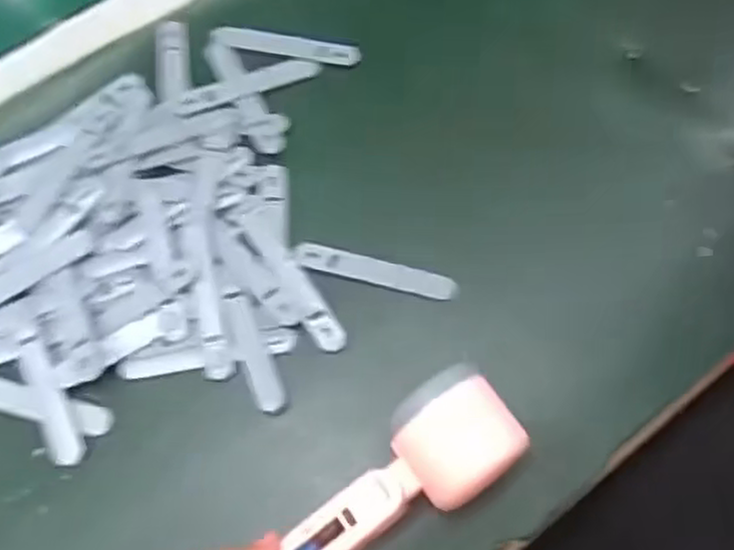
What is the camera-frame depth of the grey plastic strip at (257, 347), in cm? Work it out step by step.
Opposite edges: (231, 296), (277, 413)
Actual size across the view ≈ 7.1 cm
Size in the image = √((277 − 231)² + (413 − 296)²) = 126 px
Focal length ≈ 730 px
Depth = focal length × actual size ÷ size in the image = 730 × 7.1 ÷ 126 = 41.1 cm
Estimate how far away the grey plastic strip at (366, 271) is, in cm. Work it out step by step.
Opposite edges: (292, 253), (457, 291)
Actual size across the view ≈ 9.9 cm
Size in the image = √((457 − 292)² + (291 − 253)²) = 169 px
Depth = focal length × actual size ÷ size in the image = 730 × 9.9 ÷ 169 = 42.8 cm
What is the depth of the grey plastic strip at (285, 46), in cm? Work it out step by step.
Opposite edges: (210, 34), (361, 59)
Actual size across the view ≈ 10.1 cm
Size in the image = √((361 − 210)² + (59 − 34)²) = 153 px
Depth = focal length × actual size ÷ size in the image = 730 × 10.1 ÷ 153 = 48.2 cm
